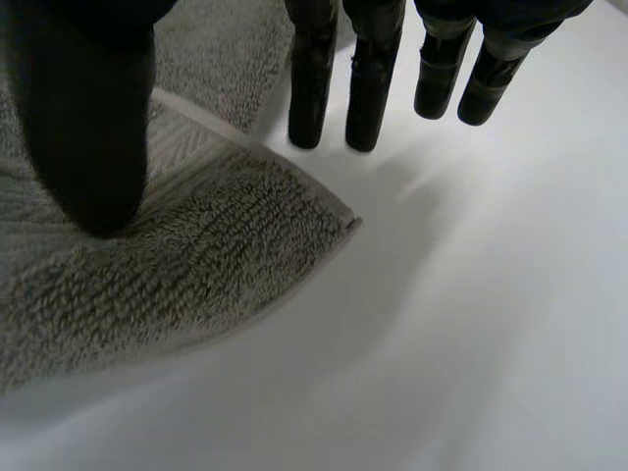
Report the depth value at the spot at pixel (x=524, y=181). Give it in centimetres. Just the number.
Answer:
25.1
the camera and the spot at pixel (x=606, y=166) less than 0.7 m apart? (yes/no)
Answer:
Yes
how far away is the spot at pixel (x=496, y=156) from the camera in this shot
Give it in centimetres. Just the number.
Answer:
25.7
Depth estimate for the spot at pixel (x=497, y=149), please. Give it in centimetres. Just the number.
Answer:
26.1
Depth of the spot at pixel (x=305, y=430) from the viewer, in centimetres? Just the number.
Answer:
16.1
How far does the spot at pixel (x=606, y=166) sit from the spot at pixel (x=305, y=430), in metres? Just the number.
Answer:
0.285
